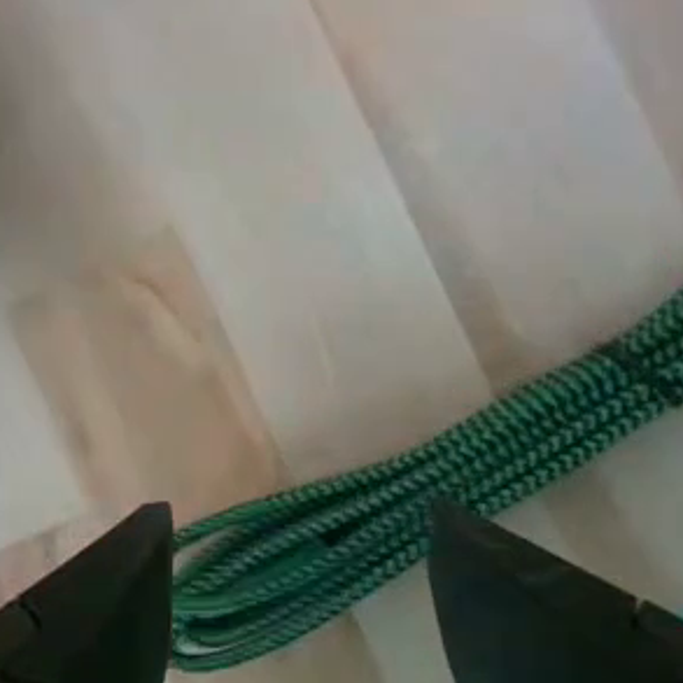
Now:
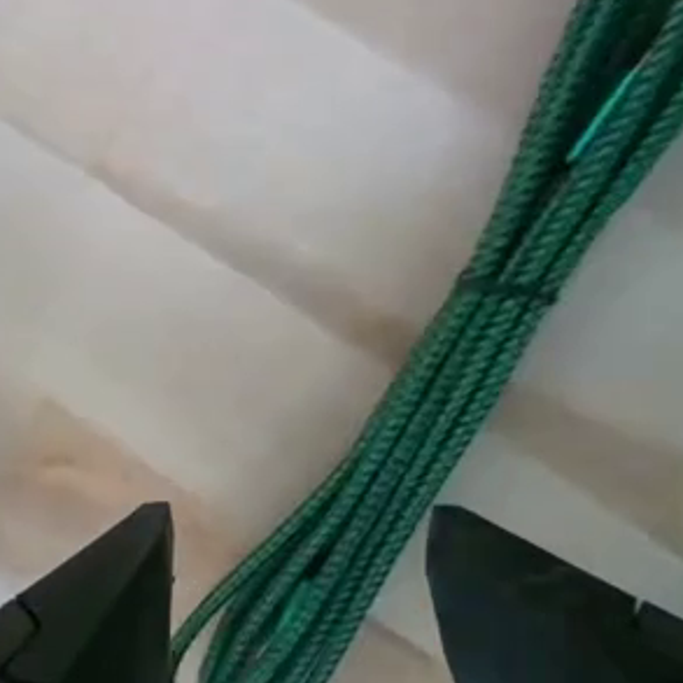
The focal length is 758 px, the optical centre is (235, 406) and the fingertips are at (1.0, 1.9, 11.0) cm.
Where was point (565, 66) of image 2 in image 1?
out of view
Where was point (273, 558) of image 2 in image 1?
[290, 509]
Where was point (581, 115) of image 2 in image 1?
out of view
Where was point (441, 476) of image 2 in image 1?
[493, 509]
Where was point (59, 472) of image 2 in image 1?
[143, 295]
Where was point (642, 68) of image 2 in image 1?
out of view
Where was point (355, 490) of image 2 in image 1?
[397, 491]
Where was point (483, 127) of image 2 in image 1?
out of view
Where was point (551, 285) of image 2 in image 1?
out of view
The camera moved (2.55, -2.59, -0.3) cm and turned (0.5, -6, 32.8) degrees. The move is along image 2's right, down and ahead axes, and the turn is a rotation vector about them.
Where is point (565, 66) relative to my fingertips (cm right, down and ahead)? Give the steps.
In image 1: out of view, so can't triangulate
Estimated depth ≈ 12.2 cm
Right of the camera = (x - centre x) × depth / focal length = (565 - 235) × 12.2 / 758 = 5.3 cm
Down from the camera = (y - centre y) × depth / focal length = (66 - 406) × 12.2 / 758 = -5.5 cm
From the fingertips = (right, down, depth) - fingertips = (5.3, -5.5, 12.2) - (1.0, 1.9, 11.0) = (4.3, -7.4, 1.2) cm
If I closed now, would that point be between the fingertips? no
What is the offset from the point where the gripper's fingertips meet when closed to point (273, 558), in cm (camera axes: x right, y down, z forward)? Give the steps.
In image 1: (290, 509)
Lens distortion: small
With the camera's turn undone = (290, 509) rotated by (-0.5, 6, -32.8) degrees = (417, 448)
Shift in x = 417 - 273 = 144 px
Pixels from centre = 417 - 235 = 182 px
Depth = (focal length × move right - pixels from centre × move ahead) / shift = (758 × 2.55 - 182 × (-0.3)) / 144 = (1932.9 - (-54.6)) / 144 = 1987.5 / 144 = 13.8 cm
Right of the camera = (x - centre x) × depth / focal length = (273 - 235) × 13.8 / 758 = 0.7 cm
Down from the camera = (y - centre y) × depth / focal length = (558 - 406) × 13.8 / 758 = 2.8 cm
From the fingertips = (right, down, depth) - fingertips = (0.7, 2.8, 13.8) - (1.0, 1.9, 11.0) = (-0.3, 0.9, 2.8) cm
If I closed now, would that point be between the fingertips? no
